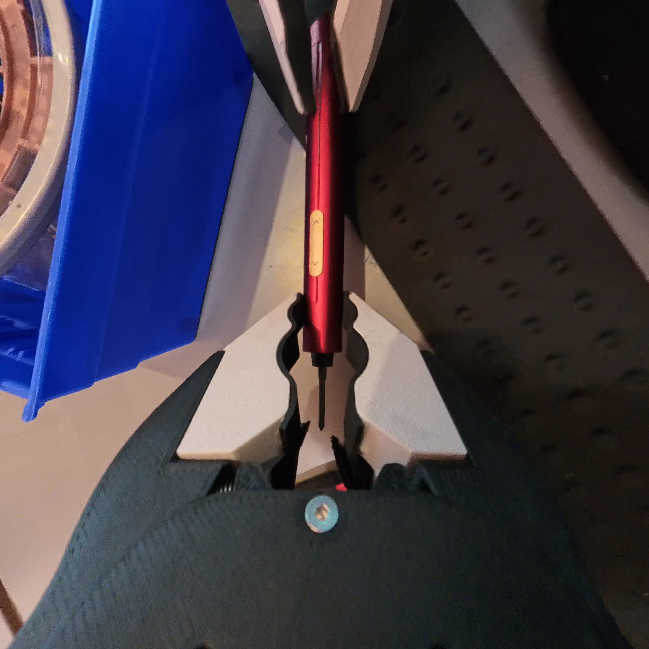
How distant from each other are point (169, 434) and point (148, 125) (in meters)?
0.122

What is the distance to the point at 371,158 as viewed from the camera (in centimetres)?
15.0

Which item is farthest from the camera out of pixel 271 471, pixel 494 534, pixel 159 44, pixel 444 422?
pixel 271 471

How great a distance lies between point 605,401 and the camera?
0.135 m

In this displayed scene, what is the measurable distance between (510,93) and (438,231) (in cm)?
7.0

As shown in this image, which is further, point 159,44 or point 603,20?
point 603,20

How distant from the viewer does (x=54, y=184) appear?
0.365ft

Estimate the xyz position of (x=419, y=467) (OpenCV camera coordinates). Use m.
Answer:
(0.021, 0.032, 0.061)

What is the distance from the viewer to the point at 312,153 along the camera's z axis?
0.427 feet

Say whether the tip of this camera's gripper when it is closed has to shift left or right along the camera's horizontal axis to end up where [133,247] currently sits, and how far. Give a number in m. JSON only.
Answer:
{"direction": "left", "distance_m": 0.085}

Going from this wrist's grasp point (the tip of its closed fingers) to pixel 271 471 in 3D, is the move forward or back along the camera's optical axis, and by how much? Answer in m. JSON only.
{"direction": "forward", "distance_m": 0.033}

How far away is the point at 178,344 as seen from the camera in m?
0.178

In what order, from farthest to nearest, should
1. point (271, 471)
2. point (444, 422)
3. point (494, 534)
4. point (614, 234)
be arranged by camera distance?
point (271, 471) > point (614, 234) > point (444, 422) > point (494, 534)

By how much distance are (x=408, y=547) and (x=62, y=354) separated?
0.422 feet

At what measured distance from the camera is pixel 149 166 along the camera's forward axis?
0.117 metres

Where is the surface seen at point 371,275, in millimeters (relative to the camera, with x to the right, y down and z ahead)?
(30, -31, 173)

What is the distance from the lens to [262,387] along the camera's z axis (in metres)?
0.080

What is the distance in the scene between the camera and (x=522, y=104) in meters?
0.131

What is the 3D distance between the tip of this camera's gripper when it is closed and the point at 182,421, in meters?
0.098

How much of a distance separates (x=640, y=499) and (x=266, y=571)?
19.8 centimetres

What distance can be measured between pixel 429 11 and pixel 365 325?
16.2cm

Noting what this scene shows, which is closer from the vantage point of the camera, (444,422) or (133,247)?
(444,422)

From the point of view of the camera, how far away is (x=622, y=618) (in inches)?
5.79

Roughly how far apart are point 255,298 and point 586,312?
0.185 meters

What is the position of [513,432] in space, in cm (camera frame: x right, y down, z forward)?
(10.3, 5.9, 14.8)

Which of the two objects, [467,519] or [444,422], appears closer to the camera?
[467,519]

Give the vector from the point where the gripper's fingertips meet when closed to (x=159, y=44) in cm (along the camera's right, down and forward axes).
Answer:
(-6.4, -9.3, -4.6)
